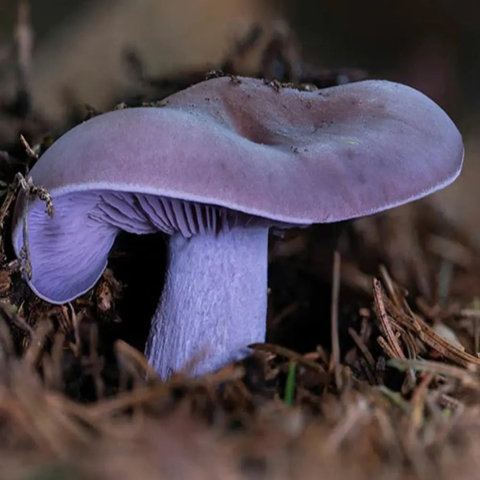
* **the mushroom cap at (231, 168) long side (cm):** 8.4
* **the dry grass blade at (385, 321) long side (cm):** 1.8
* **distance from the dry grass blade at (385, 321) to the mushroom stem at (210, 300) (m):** 0.038
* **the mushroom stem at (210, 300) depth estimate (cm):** 20.3
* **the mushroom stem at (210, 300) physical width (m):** 0.023
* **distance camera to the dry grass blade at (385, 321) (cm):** 21.0
